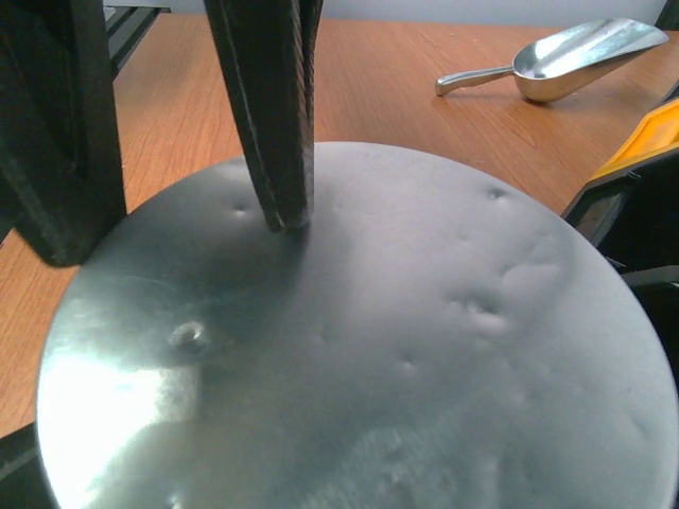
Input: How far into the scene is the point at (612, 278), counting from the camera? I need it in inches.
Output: 2.5
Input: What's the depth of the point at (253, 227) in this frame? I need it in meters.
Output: 0.069
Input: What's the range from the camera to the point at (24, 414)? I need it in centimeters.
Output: 14.3
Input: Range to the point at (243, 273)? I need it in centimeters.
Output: 6.2
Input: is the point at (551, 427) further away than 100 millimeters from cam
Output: no
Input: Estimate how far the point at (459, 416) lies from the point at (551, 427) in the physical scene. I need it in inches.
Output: 0.4
